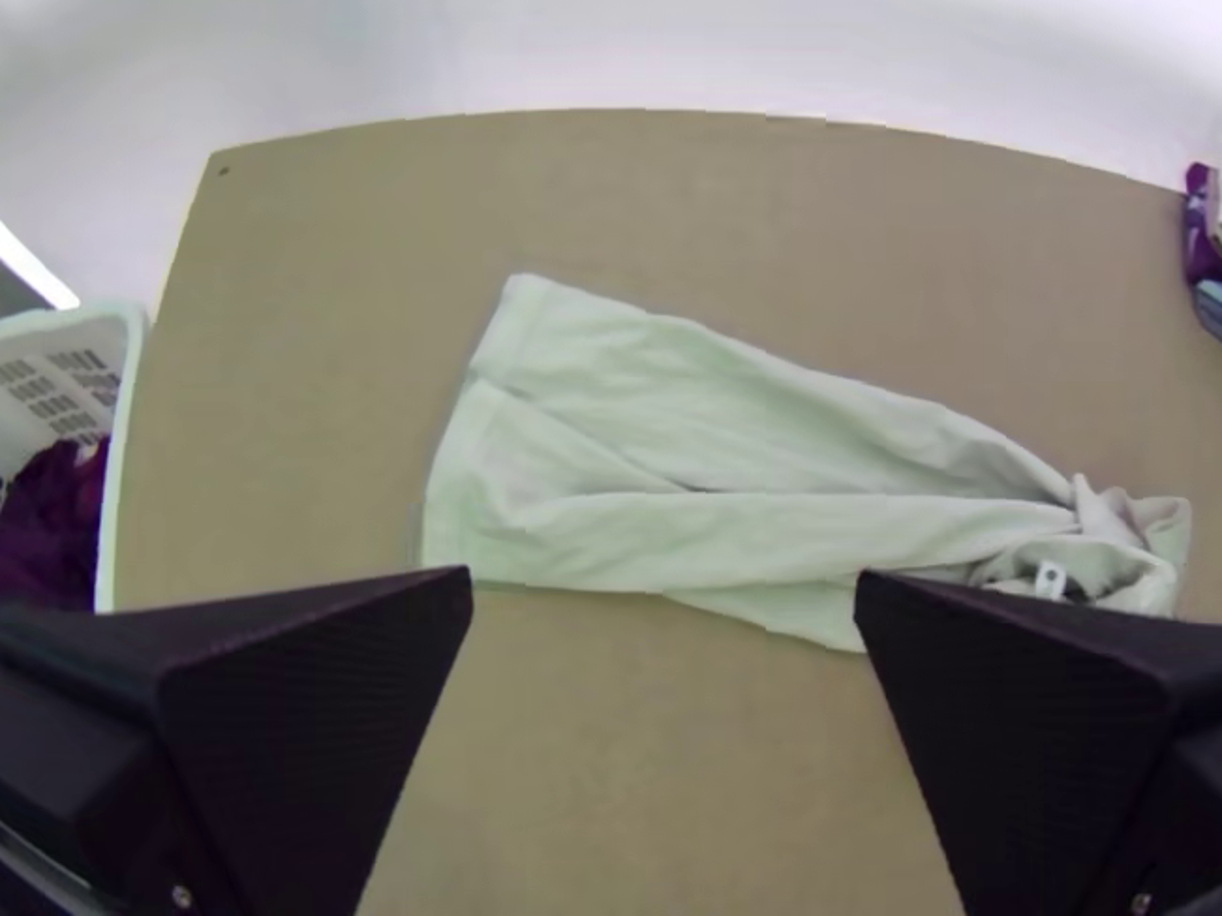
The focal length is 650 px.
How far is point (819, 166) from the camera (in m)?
0.448
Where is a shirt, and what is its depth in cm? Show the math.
Position in the image: (706, 445)
Edge pixels: (775, 631), (848, 379)
Span in pixels = √((848 − 775)² + (631 − 379)²) = 262 px
Physical span ≈ 15.3 cm
Distance from the camera = focal length × physical span / span in pixels = 650 × 15.3 / 262 = 38.0 cm
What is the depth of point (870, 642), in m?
0.100
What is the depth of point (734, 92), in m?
0.501
